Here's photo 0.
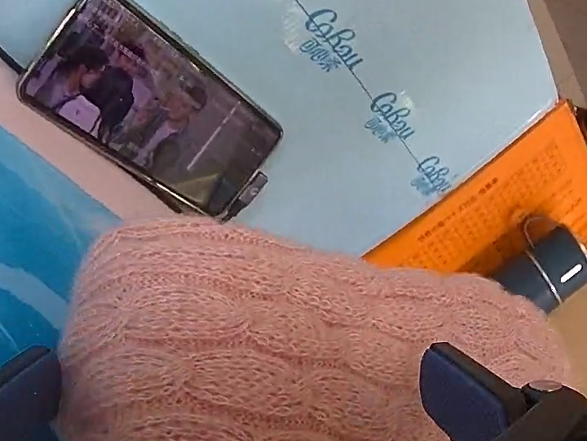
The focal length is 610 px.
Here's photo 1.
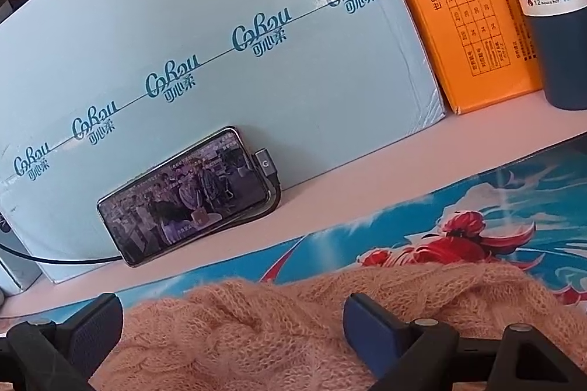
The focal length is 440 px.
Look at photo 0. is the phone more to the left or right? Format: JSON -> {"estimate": "left"}
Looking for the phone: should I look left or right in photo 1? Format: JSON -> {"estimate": "left"}
